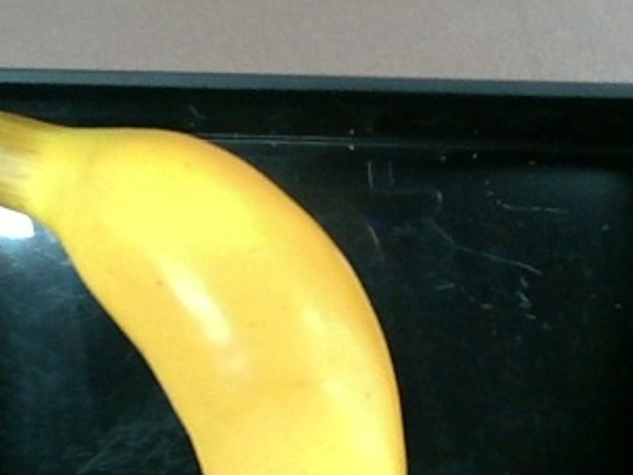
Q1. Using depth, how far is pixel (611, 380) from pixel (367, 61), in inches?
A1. 5.9 inches

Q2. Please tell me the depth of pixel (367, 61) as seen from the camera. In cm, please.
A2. 29.4 centimeters

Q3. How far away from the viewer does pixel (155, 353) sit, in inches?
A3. 5.1 inches

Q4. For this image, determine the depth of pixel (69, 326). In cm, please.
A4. 30.8 centimeters

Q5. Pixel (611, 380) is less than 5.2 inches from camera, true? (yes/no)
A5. no

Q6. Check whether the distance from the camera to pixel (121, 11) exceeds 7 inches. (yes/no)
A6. yes

